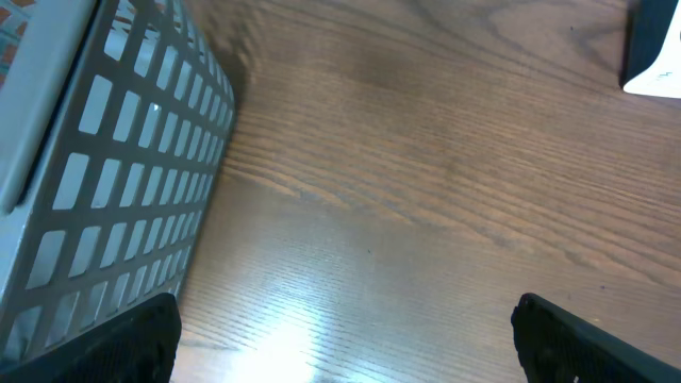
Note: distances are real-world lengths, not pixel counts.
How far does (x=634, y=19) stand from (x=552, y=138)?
0.166m

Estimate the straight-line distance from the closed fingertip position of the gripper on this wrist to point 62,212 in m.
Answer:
0.141

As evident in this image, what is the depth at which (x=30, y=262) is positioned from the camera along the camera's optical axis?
0.144 metres

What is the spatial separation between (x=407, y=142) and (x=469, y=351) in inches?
9.57

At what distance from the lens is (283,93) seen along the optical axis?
397mm

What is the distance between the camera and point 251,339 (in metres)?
0.387

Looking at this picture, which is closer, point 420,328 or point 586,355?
point 586,355

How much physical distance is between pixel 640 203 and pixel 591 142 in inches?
3.41

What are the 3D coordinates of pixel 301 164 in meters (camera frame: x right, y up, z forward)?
(-0.046, 0.032, 0.393)

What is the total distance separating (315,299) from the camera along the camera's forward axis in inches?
15.22

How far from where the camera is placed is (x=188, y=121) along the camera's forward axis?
0.869ft

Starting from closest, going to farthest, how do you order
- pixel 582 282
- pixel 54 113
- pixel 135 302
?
pixel 54 113
pixel 135 302
pixel 582 282

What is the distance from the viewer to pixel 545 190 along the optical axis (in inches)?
15.13

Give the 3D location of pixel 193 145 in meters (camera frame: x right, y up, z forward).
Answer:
(-0.124, 0.039, 0.286)

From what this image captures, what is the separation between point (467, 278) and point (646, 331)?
0.665 ft

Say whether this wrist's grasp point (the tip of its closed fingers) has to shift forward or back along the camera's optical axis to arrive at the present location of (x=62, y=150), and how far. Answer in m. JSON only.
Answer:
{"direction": "forward", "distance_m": 0.049}

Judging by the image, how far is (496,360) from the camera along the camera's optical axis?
378 mm

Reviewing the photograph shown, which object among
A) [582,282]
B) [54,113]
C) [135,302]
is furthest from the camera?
[582,282]

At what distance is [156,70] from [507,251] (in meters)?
0.370

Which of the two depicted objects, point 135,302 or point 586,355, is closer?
point 586,355

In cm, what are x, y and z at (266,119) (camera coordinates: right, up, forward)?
(-8.7, 8.3, 39.6)

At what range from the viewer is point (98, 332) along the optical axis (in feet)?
0.240

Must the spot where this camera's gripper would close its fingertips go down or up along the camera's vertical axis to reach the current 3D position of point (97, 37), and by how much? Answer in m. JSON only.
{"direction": "up", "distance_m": 0.100}

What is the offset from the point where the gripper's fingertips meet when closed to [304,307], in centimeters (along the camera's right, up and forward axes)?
(-4.1, -9.6, 29.1)

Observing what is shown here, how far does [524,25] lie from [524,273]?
283mm

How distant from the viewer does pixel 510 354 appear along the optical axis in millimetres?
378

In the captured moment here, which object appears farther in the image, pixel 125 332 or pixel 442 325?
pixel 442 325
